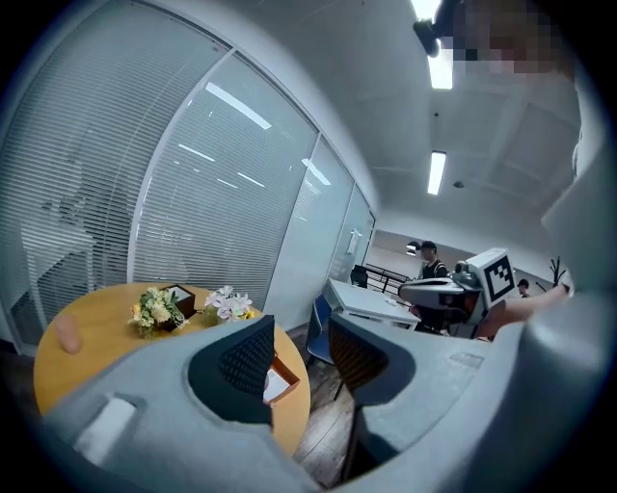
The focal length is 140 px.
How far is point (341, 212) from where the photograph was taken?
6.950ft

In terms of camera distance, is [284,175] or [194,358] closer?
[194,358]

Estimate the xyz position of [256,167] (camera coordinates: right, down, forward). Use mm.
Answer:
(-372, -577, 965)

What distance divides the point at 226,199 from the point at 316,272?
145.2cm

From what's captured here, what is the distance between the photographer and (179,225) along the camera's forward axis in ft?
2.244

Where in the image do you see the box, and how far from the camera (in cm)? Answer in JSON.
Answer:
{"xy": [281, 378], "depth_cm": 37.9}

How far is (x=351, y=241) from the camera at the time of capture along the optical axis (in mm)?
2669

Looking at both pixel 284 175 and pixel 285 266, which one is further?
pixel 285 266

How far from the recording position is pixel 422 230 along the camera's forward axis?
3214 millimetres

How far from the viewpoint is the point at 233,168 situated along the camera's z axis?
0.842 metres

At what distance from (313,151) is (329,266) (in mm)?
1567

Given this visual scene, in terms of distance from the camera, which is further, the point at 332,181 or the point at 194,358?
the point at 332,181

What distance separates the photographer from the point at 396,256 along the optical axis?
4874 mm

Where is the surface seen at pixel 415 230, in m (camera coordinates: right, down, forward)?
(2.869, -0.381, 3.308)

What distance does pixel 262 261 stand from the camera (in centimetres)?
122.8

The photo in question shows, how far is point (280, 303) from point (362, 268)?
7.752ft

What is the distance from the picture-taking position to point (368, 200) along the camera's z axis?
294.6cm

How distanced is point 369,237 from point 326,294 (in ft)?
7.624
